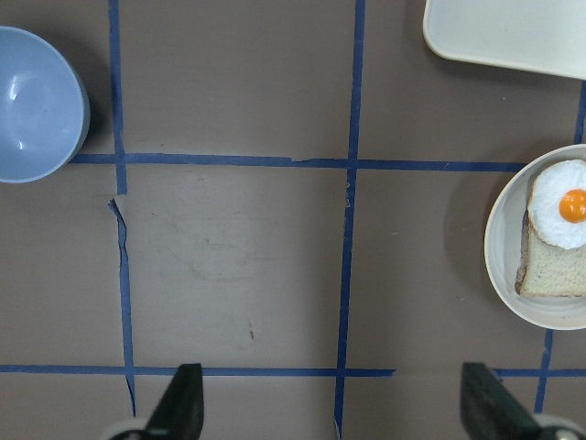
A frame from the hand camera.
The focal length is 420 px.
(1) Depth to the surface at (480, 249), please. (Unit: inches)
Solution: Close to 18.5 inches.
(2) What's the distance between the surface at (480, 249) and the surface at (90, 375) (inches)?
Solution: Around 18.1 inches, point to point.
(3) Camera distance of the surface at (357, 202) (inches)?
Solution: It's 17.9 inches away.
